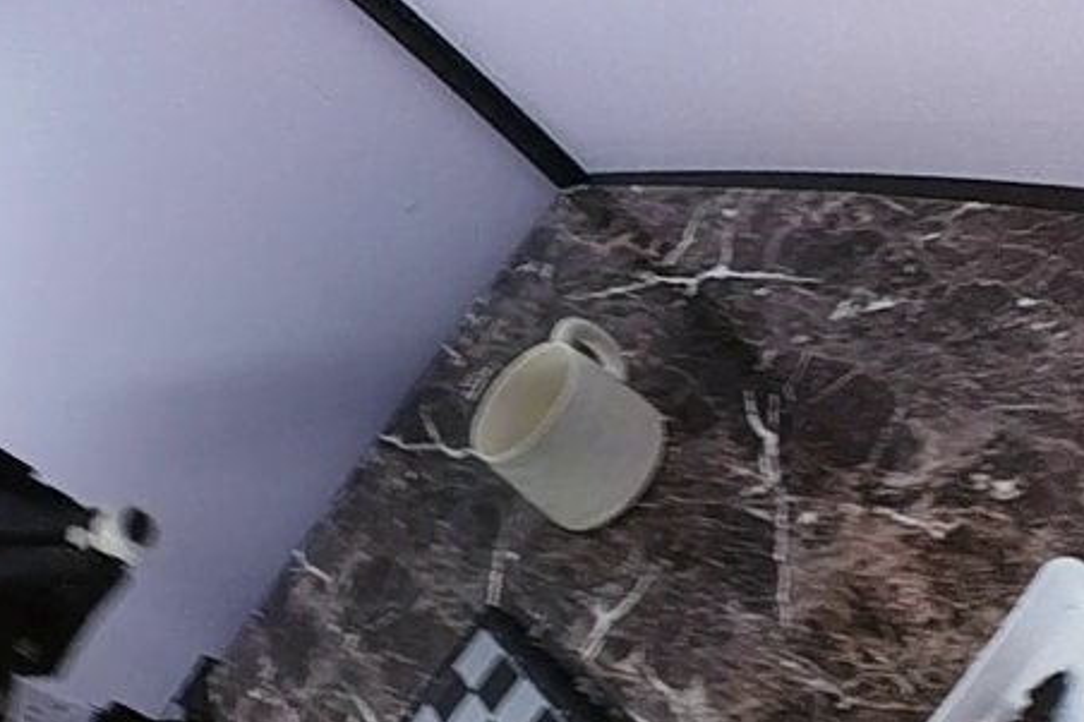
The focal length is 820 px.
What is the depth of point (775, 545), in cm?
41.6
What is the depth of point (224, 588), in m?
0.91
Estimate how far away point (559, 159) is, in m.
0.92
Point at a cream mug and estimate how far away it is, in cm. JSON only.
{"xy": [562, 428], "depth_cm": 48.3}
